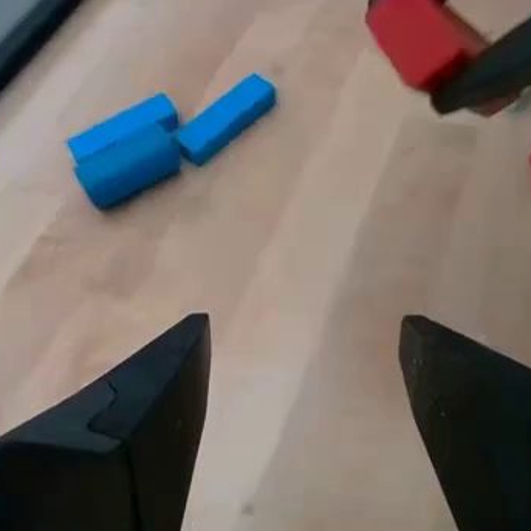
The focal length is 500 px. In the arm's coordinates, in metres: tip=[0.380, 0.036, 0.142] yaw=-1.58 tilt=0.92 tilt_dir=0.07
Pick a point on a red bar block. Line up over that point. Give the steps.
Red bar block: at (428, 45)
Going straight down, the gripper lands at: (311, 466)
Gap right in the image ~ 0.032 m
Gap up in the image ~ 0.063 m
Image right, in the arm's axes = (cos(yaw), sin(yaw)) = (cos(-1.58), sin(-1.58)) = (-0.009, -1.000)
Image up, in the arm's axes = (-sin(yaw), cos(yaw)) = (1.000, -0.009)
Move = gap right * image right + gap up * image up = 0.032 * (-0.009, -1.000) + 0.063 * (1.000, -0.009) = (0.063, -0.033) m
Target = tip + move = (0.380, 0.036) + (0.063, -0.033) = (0.443, 0.003) m
Distance to move = sqrt(0.063**2 + (-0.033)**2) = 0.071 m
Lined up before moving (within 0.02 m)? 0.071 >= 0.02, so no
